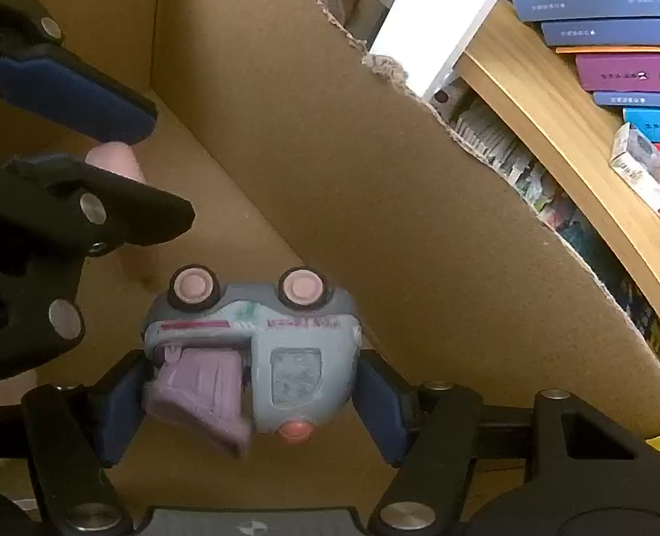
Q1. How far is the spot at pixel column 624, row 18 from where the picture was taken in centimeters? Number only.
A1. 24.2

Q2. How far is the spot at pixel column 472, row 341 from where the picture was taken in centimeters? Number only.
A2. 16.7

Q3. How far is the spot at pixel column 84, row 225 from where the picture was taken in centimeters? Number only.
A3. 9.0

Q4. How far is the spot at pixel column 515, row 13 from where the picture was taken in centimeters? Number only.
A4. 28.8

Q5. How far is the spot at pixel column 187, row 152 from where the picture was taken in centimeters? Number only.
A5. 22.6

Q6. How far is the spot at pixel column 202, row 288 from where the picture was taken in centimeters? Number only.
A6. 12.7

